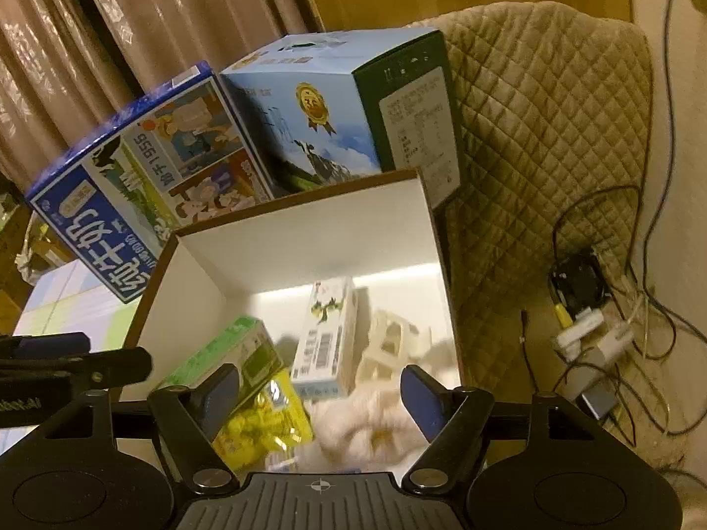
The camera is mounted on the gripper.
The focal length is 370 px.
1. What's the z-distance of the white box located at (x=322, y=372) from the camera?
It's roughly 271 mm from the lens.
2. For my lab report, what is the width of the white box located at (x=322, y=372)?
I'd estimate 45 mm.
